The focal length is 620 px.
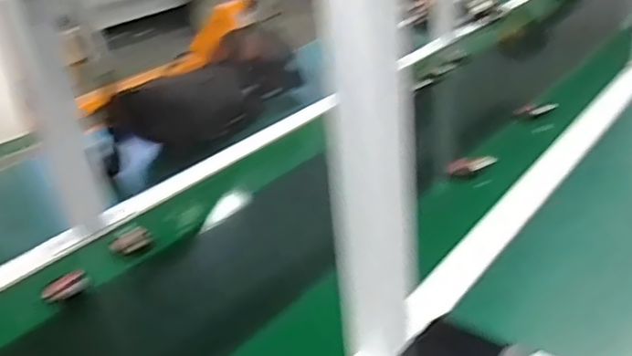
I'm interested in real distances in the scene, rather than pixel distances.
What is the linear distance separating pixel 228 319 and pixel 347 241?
1.419ft

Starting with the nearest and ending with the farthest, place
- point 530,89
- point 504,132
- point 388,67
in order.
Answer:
point 388,67, point 504,132, point 530,89

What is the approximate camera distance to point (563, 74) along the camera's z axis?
2.094 m

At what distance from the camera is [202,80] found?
1.071 m

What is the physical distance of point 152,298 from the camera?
2.760 feet

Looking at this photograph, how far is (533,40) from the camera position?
211.1cm

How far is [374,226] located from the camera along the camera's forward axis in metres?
0.483

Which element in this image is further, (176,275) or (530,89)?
(530,89)

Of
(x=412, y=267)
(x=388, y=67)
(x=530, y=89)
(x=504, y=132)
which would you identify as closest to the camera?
(x=388, y=67)

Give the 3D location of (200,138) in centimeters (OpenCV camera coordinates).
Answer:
(-20.4, -7.0, 110.1)

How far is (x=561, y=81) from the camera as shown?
209.2 centimetres

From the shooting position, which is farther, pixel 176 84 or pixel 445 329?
pixel 176 84

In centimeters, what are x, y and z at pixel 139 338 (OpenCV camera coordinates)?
(-23.8, 21.6, 84.2)

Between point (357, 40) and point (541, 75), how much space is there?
6.294ft

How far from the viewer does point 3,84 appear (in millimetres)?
798

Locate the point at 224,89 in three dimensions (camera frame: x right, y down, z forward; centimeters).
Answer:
(-15.8, -15.2, 107.5)

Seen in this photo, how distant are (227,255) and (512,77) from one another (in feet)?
5.437

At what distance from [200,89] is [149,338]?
434mm

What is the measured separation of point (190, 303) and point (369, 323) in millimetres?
408

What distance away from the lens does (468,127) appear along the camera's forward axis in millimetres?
2063

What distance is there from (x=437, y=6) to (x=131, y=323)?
0.987 meters

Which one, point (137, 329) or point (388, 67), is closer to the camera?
point (388, 67)

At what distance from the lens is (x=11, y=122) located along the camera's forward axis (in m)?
0.813
